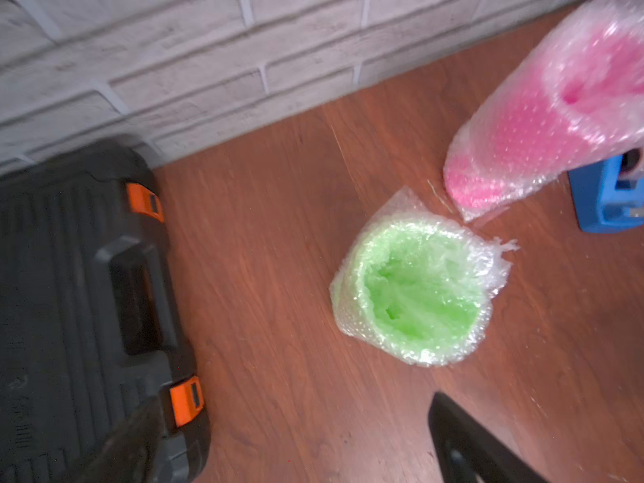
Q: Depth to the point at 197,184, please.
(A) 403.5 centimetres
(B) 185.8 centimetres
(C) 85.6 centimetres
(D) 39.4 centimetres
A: D
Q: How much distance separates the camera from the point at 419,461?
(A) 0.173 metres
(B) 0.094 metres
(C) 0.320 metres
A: C
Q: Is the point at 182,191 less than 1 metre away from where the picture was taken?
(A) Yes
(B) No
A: A
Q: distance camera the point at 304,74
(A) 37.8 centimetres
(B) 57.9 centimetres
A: A
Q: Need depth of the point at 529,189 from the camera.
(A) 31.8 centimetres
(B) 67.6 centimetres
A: A
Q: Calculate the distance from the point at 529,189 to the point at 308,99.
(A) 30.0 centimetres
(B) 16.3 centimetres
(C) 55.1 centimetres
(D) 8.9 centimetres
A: A
